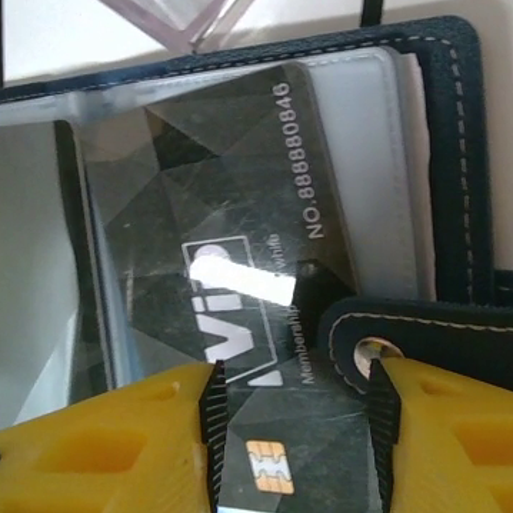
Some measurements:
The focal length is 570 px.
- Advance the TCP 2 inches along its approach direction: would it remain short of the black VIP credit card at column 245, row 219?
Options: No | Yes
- No
